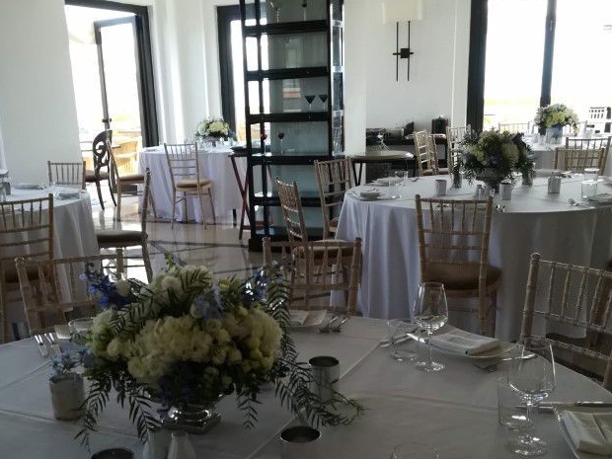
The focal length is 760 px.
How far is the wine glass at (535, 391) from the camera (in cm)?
146.6
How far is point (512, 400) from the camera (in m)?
1.542
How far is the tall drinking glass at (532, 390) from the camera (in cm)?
146.6
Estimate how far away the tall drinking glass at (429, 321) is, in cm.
191.4
